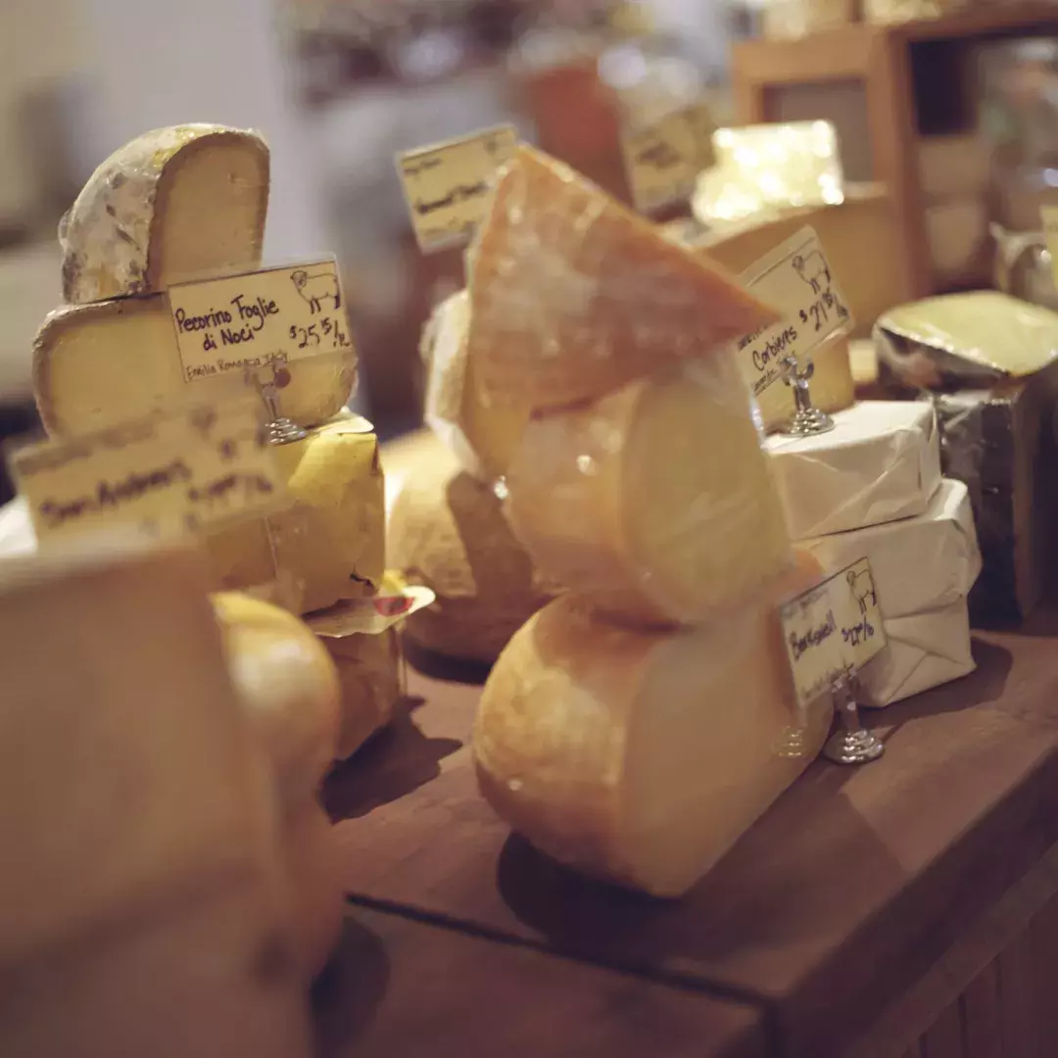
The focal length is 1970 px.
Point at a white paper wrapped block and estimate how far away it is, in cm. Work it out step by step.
Pixel: (859, 468)
Edges: (781, 497), (936, 439)
Apparent size = sqrt((936 - 781)^2 + (497 - 439)^2) = 165 px
Real size: about 8.1 cm
Distance = focal length * real size / apparent size = 1970 * 8.1 / 165 = 96.7 cm
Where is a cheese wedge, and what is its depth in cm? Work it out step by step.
Pixel: (642, 742)
Edges: (476, 751), (829, 726)
Apparent size = sqrt((829 - 476)^2 + (751 - 726)^2) = 354 px
Real size: about 15.0 cm
Distance = focal length * real size / apparent size = 1970 * 15.0 / 354 = 83.5 cm
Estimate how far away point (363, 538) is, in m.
0.97
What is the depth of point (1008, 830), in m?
0.89
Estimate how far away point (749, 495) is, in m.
0.85
